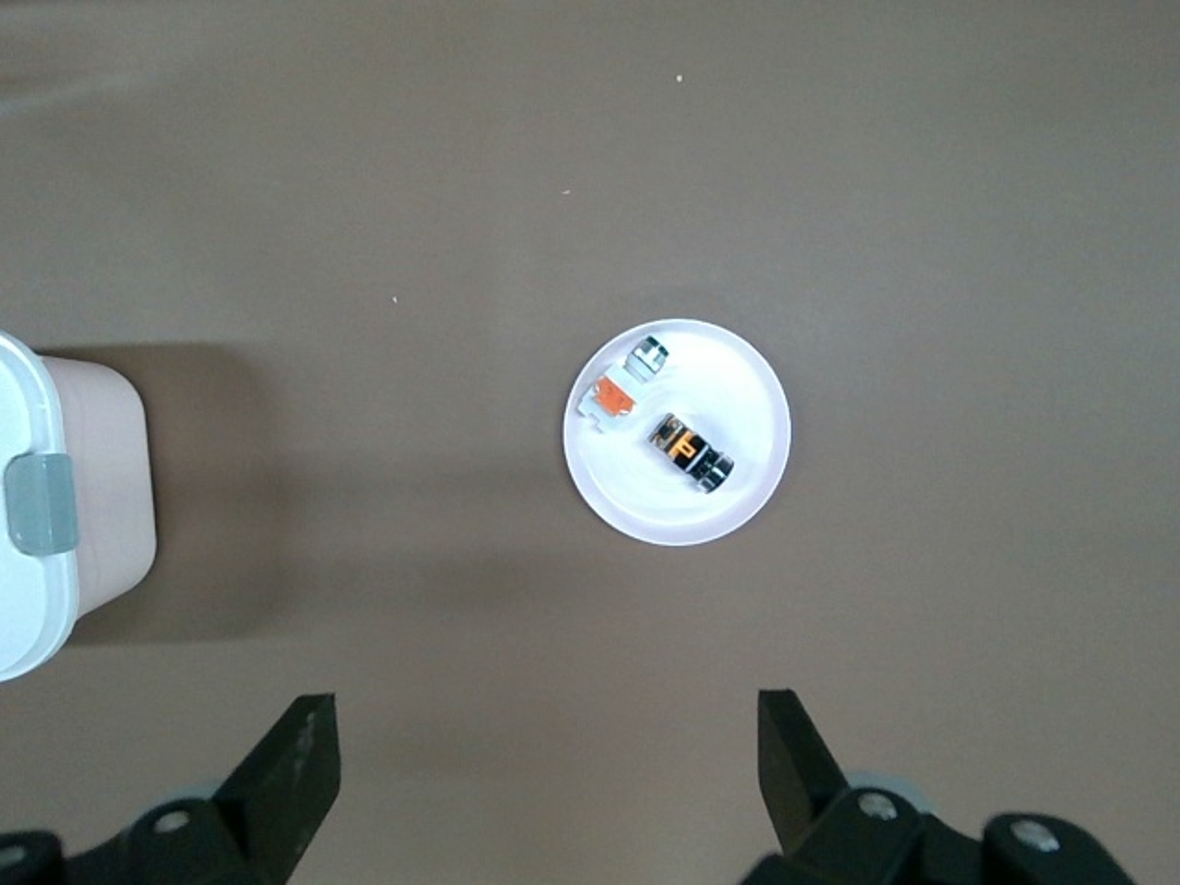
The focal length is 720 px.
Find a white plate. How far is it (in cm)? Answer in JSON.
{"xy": [719, 386], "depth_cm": 59.1}
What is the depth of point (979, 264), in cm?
58.0
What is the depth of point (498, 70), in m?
0.577
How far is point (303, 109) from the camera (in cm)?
58.2
